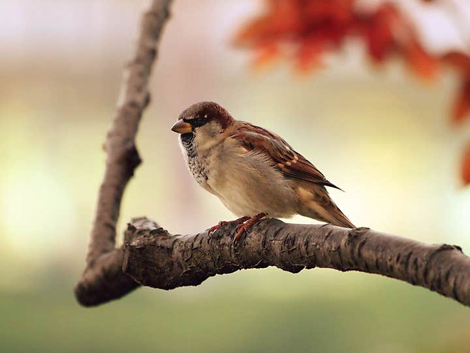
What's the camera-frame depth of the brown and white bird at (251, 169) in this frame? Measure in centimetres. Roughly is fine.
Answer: 61 cm
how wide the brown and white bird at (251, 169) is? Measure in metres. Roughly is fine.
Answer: 0.07 m
